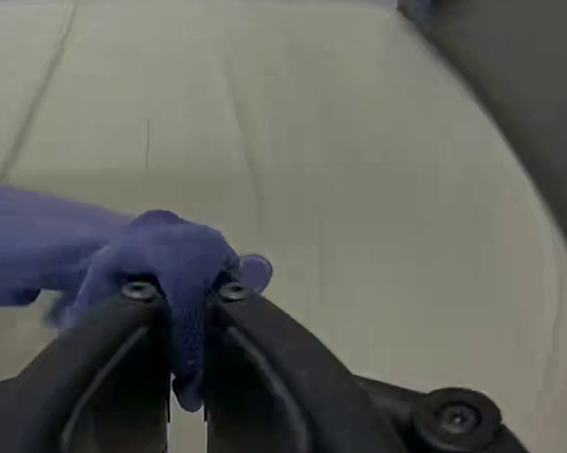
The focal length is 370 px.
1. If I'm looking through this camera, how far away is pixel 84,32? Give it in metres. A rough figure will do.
0.64 m
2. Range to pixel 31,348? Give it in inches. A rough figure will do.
13 in
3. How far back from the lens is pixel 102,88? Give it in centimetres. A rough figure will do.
55 cm
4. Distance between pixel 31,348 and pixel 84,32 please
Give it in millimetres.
674 mm
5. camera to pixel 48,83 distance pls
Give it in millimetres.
532 mm
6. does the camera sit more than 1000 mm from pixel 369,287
no
